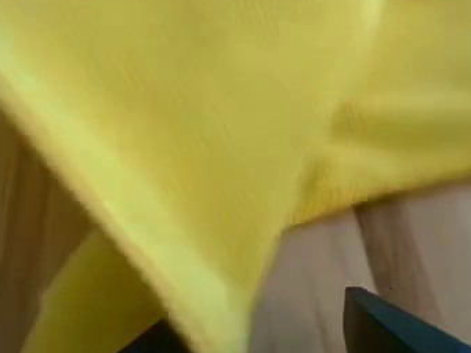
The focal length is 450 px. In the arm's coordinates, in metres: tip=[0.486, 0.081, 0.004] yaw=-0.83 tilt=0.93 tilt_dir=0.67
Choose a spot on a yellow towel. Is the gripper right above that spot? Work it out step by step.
Yellow towel: pixel (229, 105)
Going straight down, the gripper lands at: (280, 316)
Gap right in the image ≈ -0.016 m
Gap up in the image ≈ 0.052 m
Image right, in the arm's axes = (cos(yaw), sin(yaw)) = (cos(-0.83), sin(-0.83)) = (0.675, -0.738)
Image up, in the arm's axes = (-sin(yaw), cos(yaw)) = (0.738, 0.675)
Move = gap right × image right + gap up × image up = -0.016 × (0.675, -0.738) + 0.052 × (0.738, 0.675) = (0.028, 0.047) m
Target = tip + move = (0.486, 0.081) + (0.028, 0.047) = (0.514, 0.128) m
Length of the move = √(0.028² + 0.047²) = 0.055 m
Lined up (within 0.02 m)? 0.055 ≥ 0.02, so no
